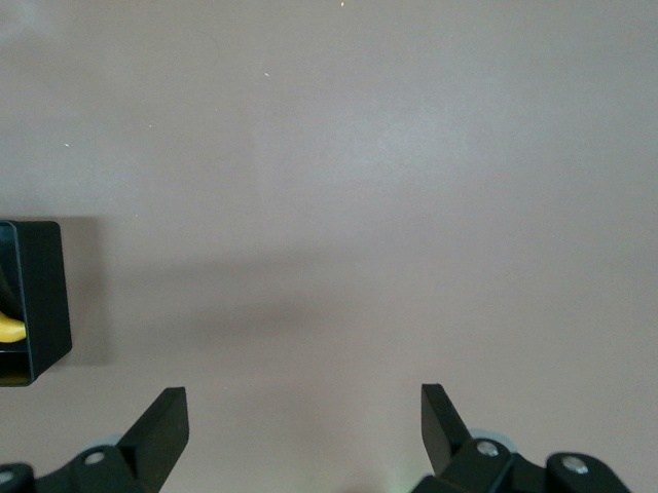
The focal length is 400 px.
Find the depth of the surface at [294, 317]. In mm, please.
655 mm

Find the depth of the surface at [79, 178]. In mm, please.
626 mm

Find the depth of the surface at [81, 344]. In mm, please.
668 mm

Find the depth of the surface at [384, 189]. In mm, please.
621 mm

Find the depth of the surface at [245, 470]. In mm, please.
698 mm

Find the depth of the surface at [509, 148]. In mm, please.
609 mm

